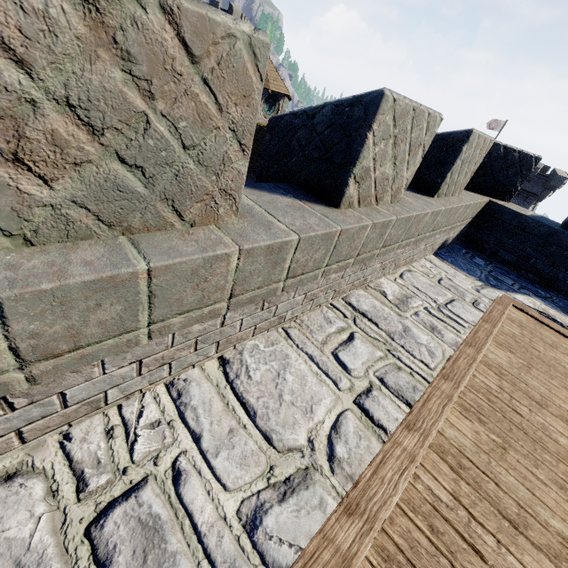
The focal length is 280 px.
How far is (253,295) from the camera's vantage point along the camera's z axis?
2.05 meters

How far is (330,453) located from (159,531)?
3.45 feet

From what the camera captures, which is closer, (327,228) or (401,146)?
(327,228)

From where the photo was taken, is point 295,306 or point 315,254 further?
point 295,306

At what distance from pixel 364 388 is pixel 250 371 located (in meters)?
0.98

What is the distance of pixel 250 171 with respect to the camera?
78.4ft

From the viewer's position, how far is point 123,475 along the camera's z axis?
1506 mm

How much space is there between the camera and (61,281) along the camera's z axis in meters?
1.10

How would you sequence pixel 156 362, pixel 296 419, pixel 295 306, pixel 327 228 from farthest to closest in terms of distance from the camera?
pixel 295 306 → pixel 327 228 → pixel 296 419 → pixel 156 362

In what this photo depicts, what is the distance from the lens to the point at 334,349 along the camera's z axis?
2676 millimetres

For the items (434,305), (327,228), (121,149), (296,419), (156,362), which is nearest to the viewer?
(121,149)

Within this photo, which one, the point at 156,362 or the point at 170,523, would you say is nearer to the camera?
the point at 170,523

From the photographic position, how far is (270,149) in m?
3.10

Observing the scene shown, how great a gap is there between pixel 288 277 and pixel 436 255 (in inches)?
169

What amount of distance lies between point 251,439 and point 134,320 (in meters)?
1.05

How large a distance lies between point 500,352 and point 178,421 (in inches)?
142

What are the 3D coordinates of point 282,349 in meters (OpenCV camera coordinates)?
(-0.01, 0.57, 2.50)

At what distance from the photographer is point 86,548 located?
1.27 metres

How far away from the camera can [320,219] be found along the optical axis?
237cm

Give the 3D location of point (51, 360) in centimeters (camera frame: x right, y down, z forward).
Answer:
(-104, 34, 127)

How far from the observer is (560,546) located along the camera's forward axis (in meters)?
1.83

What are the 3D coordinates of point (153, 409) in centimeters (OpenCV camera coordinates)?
(-83, 80, 181)

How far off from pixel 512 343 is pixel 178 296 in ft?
13.5
